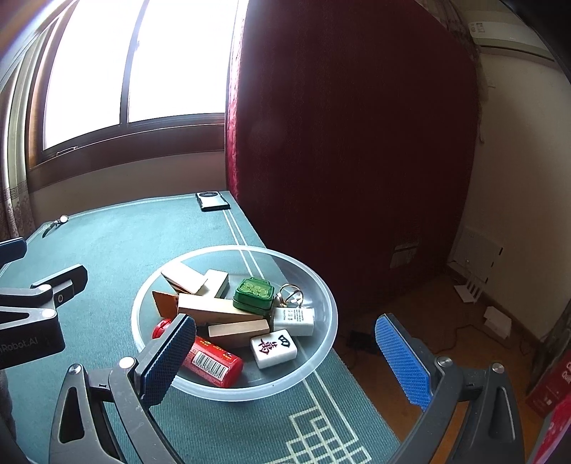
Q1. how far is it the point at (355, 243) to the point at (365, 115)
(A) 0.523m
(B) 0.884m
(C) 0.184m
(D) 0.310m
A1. A

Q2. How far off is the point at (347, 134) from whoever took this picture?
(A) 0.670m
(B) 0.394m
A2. A

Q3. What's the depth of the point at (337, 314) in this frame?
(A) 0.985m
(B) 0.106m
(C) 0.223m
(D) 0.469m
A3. C

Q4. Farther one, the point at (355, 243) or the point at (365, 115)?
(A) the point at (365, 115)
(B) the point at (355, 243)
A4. B

